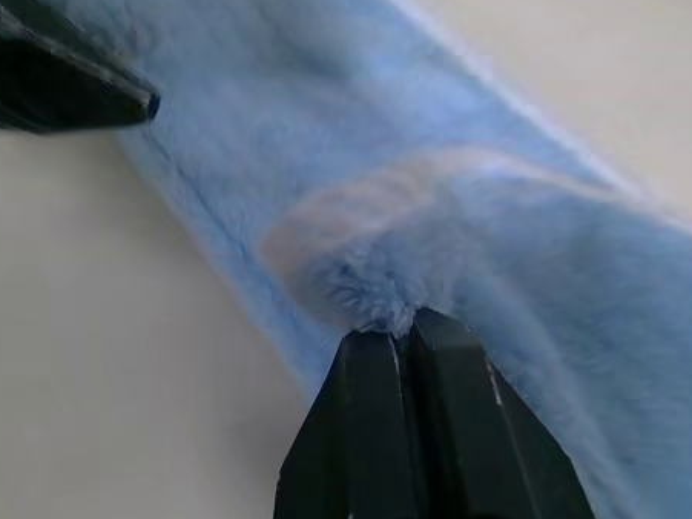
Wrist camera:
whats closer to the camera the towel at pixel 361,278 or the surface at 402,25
towel at pixel 361,278

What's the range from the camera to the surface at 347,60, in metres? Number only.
0.181

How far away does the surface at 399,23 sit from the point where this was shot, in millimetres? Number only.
201

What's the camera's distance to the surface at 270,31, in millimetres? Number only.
178

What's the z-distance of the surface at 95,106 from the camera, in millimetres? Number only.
101

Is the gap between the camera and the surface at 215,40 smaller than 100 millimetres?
No

